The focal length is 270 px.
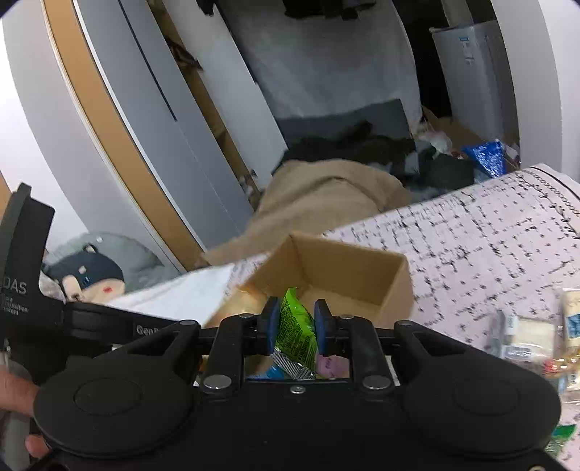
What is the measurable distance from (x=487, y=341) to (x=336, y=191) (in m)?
0.584

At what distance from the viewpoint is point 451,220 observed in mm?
379

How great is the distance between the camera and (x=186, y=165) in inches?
42.41

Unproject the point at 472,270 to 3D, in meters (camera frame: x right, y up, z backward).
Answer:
(0.229, -0.044, -0.297)

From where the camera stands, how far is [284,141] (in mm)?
1741

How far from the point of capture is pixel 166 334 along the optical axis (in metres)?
0.077

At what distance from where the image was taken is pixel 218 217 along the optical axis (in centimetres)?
122.6

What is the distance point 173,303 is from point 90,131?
2.508 feet

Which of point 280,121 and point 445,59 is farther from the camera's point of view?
point 280,121

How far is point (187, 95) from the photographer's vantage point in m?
1.237

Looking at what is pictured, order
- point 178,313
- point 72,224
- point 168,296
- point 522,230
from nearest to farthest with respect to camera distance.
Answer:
point 522,230
point 178,313
point 168,296
point 72,224

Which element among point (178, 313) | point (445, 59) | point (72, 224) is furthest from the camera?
point (445, 59)

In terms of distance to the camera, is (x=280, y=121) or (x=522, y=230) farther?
(x=280, y=121)

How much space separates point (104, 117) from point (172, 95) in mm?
457

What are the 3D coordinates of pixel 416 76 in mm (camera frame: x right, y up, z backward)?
(837, 1130, -1518)

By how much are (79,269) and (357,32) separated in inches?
76.50

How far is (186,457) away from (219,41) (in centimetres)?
188.8

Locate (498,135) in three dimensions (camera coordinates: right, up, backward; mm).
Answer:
(976, 494, -971)

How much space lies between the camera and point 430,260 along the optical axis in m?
0.345

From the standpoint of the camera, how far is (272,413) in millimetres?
47

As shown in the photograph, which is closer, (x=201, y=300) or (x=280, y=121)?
(x=201, y=300)

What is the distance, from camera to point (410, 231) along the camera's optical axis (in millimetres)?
405

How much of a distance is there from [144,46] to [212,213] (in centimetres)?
92.3
